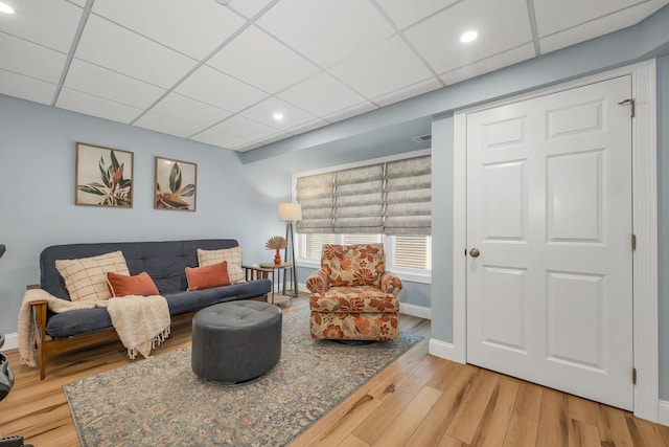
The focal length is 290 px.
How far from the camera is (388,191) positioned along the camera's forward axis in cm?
405

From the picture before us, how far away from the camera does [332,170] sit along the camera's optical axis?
4734mm

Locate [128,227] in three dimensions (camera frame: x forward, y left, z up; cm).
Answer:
(344, 246, -5)

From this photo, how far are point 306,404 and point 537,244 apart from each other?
2000 mm

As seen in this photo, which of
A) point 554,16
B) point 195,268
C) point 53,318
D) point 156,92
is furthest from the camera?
point 195,268

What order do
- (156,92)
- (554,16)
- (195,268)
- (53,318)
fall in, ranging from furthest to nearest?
(195,268) → (156,92) → (53,318) → (554,16)

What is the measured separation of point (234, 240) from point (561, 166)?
3.76 m

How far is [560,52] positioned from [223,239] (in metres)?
4.10

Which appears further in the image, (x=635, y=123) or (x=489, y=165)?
(x=489, y=165)

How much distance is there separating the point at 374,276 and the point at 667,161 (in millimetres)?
2382

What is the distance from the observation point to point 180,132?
367 centimetres

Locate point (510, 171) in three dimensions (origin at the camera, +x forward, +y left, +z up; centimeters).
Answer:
(229, -140, 41)

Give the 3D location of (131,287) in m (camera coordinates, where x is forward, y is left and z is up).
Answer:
(2.77, 1.95, -0.61)

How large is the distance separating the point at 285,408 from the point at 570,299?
2.07 m

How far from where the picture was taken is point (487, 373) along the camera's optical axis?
232cm

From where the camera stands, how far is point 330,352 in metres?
2.63

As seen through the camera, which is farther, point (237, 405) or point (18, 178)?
point (18, 178)

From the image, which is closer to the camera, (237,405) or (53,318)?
(237,405)

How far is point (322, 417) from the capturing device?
68.7 inches

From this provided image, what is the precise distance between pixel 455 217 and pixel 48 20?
3105 millimetres

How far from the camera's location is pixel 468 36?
72.8 inches

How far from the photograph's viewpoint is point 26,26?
1765mm

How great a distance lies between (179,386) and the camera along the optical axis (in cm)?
206
